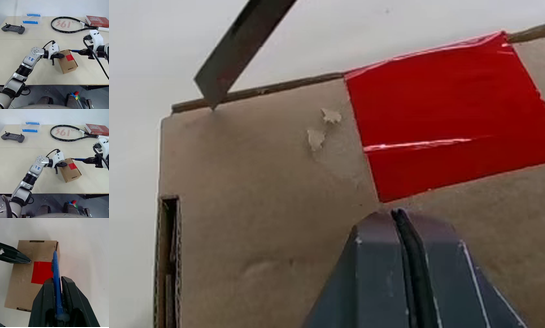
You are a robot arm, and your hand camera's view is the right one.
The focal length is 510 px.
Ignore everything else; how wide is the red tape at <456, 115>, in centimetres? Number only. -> 4.5
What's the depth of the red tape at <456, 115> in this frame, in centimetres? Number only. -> 12.5
